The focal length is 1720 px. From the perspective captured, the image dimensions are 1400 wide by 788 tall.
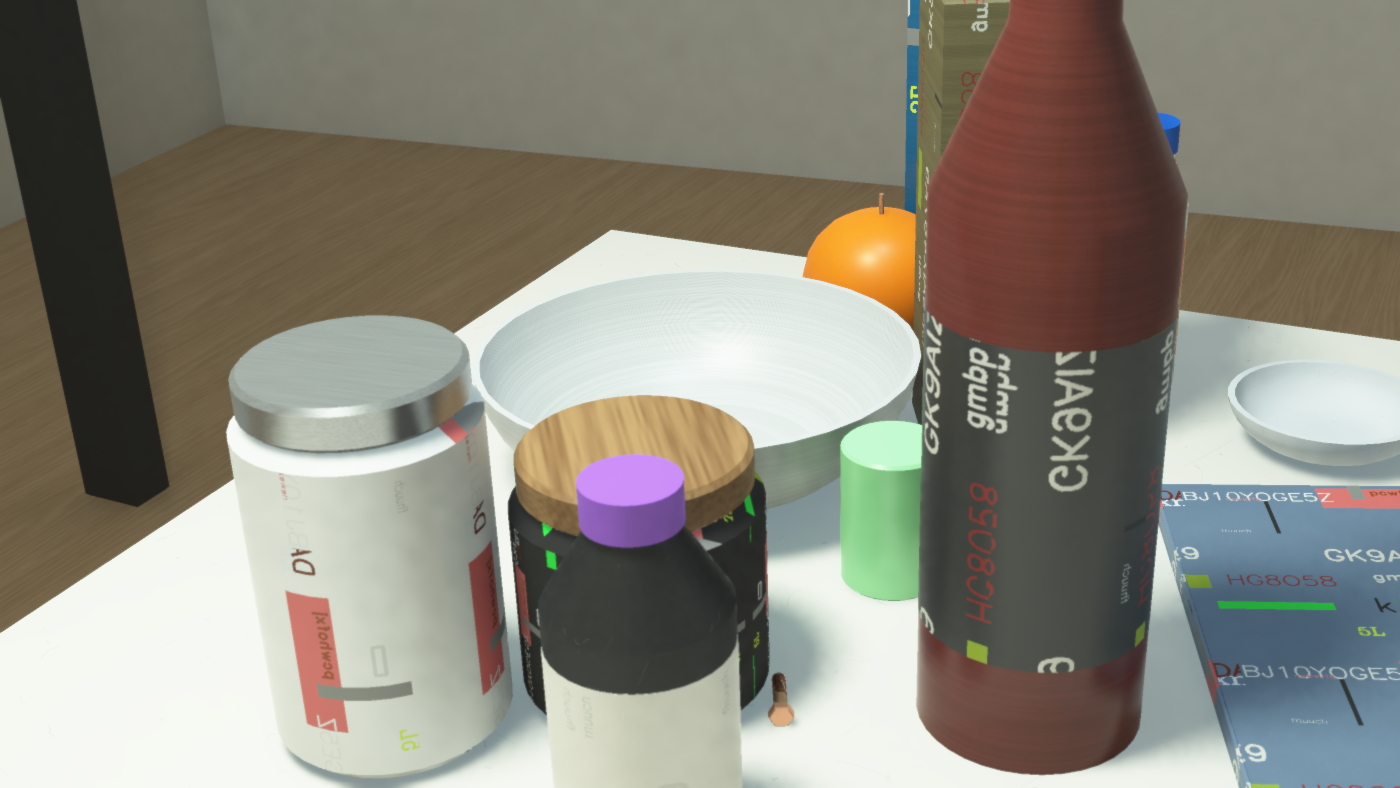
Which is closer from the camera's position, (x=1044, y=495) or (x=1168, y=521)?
(x=1044, y=495)

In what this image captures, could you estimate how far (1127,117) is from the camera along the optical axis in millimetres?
480

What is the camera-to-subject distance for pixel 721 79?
3.79 m

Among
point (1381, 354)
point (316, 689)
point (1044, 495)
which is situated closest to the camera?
point (1044, 495)

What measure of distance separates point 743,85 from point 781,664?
10.687 feet

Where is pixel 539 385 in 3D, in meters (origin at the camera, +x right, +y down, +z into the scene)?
(-0.072, -0.004, 0.775)

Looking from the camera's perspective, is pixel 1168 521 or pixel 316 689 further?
pixel 1168 521

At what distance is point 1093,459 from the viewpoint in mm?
508

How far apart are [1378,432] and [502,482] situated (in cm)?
38.5

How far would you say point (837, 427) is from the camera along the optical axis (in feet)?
2.17

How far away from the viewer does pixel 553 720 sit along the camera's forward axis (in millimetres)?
497

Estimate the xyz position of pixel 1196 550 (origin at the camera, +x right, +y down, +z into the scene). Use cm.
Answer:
(19.1, 6.0, 66.1)

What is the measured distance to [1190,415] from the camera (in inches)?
30.96

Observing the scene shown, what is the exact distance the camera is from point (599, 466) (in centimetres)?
48.5

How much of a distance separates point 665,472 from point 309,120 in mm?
3963

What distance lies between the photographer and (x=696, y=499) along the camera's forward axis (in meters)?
0.54

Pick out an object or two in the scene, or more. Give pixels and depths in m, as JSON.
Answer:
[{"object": "jar", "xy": [372, 542], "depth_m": 0.523}, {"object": "bolt", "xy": [780, 703], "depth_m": 0.584}]

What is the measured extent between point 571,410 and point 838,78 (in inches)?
125.43
